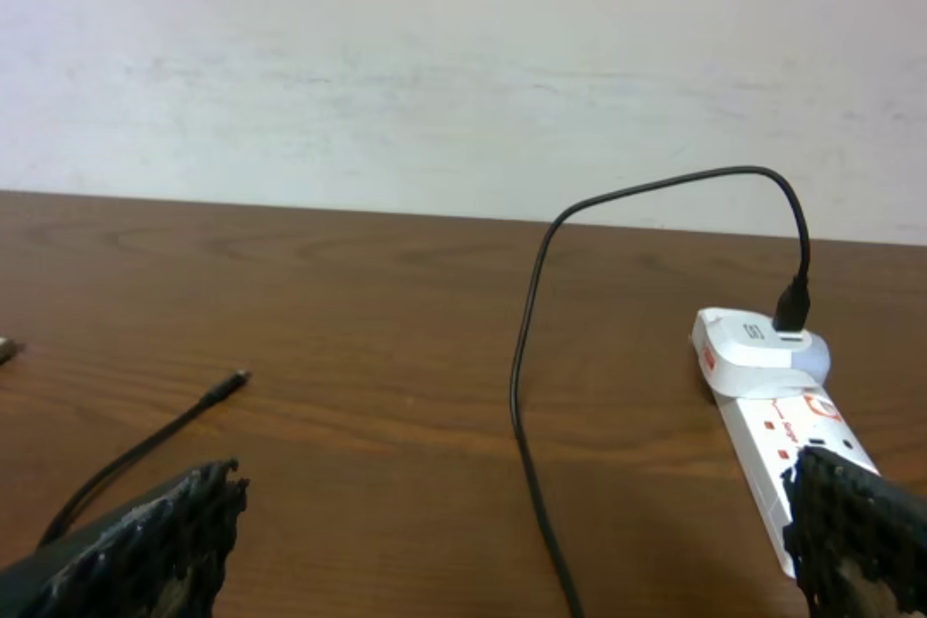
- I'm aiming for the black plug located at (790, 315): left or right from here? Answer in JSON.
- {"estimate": "right"}
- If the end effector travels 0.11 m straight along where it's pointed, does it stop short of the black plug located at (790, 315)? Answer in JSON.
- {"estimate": true}
